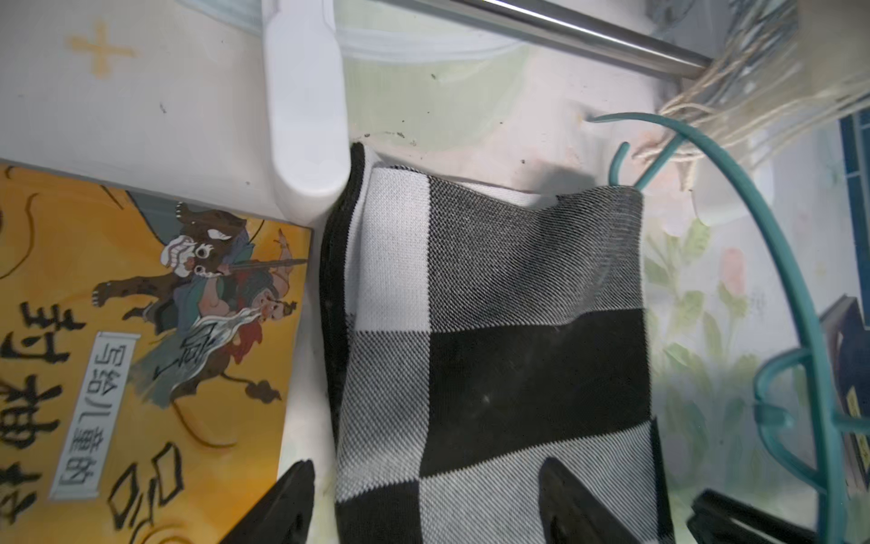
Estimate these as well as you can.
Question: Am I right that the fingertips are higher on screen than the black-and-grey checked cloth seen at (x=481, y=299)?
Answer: no

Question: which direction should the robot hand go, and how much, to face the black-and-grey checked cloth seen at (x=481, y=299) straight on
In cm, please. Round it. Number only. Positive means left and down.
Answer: -3, 0

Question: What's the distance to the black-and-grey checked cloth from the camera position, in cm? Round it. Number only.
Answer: 18

